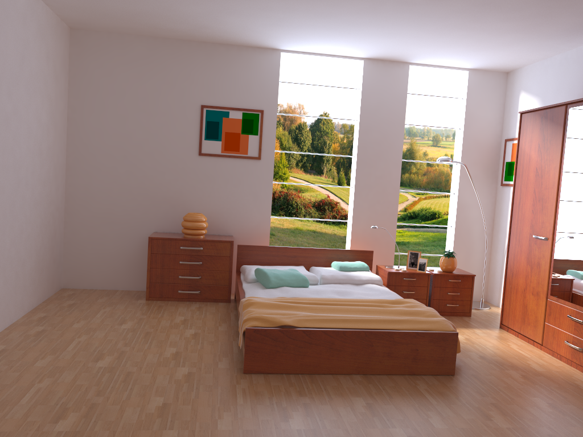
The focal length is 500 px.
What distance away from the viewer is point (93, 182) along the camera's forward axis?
5104mm

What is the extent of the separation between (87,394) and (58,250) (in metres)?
2.56

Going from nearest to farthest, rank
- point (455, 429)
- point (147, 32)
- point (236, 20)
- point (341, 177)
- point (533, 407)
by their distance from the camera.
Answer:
point (455, 429) < point (533, 407) < point (236, 20) < point (147, 32) < point (341, 177)

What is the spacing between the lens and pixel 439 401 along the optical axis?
9.77 ft

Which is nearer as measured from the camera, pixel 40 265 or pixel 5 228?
pixel 5 228

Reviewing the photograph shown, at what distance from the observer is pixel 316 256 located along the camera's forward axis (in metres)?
5.23

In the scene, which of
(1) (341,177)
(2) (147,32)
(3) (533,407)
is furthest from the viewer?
(1) (341,177)

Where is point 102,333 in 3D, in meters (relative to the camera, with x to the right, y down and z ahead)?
(-1.42, 0.87, 3.81)

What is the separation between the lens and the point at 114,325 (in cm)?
404

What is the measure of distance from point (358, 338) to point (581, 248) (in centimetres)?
182

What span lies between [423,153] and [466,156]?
1.86m

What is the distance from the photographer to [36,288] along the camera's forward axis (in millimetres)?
4409

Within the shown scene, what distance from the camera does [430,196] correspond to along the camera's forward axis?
24.6 ft

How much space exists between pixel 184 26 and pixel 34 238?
7.56 feet

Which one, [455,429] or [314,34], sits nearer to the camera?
[455,429]

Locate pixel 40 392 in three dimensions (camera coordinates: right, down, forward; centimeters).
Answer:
(-137, 95, 276)

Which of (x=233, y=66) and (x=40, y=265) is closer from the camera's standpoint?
(x=40, y=265)

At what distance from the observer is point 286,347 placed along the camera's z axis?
3.23 meters

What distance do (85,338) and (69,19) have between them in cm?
292

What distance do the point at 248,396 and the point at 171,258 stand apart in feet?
7.48

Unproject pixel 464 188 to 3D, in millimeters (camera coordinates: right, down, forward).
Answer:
(1944, -342, 5662)

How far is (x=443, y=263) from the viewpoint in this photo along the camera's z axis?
5.03m

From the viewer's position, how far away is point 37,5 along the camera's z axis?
161 inches
